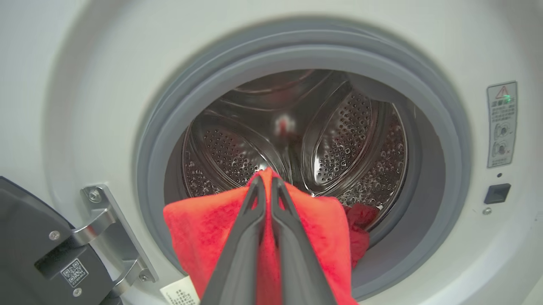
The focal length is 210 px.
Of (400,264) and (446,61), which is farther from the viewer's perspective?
(400,264)

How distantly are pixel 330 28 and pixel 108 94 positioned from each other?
0.562 ft

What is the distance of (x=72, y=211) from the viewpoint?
0.194m

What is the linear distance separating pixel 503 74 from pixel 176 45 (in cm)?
23.3

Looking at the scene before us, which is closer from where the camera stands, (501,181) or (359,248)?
(501,181)

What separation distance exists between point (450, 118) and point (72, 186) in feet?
1.071

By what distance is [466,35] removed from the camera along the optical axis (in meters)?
0.133

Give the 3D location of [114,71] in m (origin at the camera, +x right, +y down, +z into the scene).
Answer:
(-0.117, -0.069, 0.149)

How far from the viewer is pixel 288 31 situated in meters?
0.140

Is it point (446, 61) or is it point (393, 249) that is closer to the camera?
point (446, 61)

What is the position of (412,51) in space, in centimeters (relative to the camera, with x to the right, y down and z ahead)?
(9.8, -7.8, 14.1)

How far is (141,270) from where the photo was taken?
0.235 meters

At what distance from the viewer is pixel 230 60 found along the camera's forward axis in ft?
0.478

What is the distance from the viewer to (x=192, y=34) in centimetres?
13.8

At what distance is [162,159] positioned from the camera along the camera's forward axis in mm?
182

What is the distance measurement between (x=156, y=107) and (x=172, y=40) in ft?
0.163

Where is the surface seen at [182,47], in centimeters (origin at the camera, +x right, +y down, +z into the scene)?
(-6.3, -8.1, 14.1)

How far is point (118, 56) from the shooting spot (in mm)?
145

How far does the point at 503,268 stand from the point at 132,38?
0.386 m

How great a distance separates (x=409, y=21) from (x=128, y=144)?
228mm

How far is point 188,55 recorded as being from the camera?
14.3cm
